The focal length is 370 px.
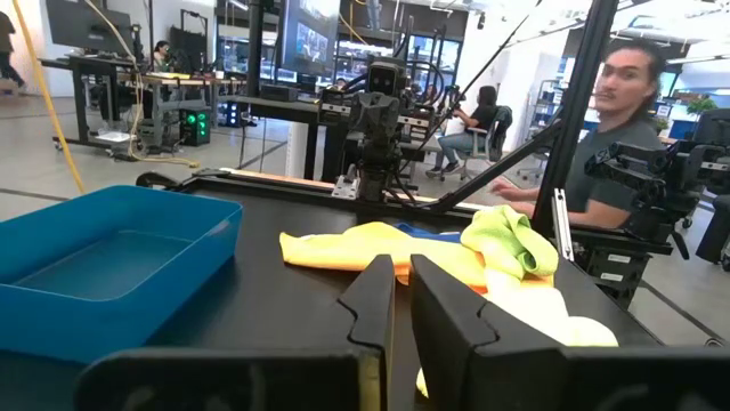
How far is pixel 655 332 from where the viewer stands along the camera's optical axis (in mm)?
2104

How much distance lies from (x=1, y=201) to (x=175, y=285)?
3.139 m

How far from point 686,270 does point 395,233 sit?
12.238 feet

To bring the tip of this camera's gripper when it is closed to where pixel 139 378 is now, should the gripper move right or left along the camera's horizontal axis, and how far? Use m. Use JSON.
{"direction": "left", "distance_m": 0.032}

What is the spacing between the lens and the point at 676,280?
2887 millimetres

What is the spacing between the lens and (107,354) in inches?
11.77

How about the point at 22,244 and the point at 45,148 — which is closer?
the point at 22,244

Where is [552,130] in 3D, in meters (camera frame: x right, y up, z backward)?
(0.355, 0.152, -0.707)

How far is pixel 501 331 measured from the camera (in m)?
0.062

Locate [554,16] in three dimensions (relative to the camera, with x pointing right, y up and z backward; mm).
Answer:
(2176, 2246, -4261)

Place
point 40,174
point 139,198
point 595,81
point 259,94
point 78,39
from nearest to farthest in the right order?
point 139,198, point 595,81, point 259,94, point 40,174, point 78,39

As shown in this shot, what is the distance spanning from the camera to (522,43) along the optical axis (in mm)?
4478

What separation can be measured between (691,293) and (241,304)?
3.407 m

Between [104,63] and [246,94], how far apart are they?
320.7 centimetres

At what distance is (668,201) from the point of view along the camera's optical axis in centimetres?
72.8

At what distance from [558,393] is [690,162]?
2.779ft

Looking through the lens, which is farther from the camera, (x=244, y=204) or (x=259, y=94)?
(x=259, y=94)

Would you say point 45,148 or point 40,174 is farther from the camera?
point 45,148

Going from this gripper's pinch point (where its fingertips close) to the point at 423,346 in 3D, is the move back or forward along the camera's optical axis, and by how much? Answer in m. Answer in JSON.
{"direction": "back", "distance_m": 0.022}

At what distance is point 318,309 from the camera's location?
0.412 m

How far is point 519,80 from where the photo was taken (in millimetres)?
4561

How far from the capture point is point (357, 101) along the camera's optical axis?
21.08 inches

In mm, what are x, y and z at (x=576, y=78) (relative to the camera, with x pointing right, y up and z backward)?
(377, 238, -663)

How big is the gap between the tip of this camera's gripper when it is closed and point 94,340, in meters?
0.300

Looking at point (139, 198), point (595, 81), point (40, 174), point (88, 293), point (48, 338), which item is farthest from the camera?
point (40, 174)

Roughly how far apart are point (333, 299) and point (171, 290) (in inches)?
6.77

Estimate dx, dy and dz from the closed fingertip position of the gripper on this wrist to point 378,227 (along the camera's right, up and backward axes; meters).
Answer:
(0.005, -0.009, -0.460)
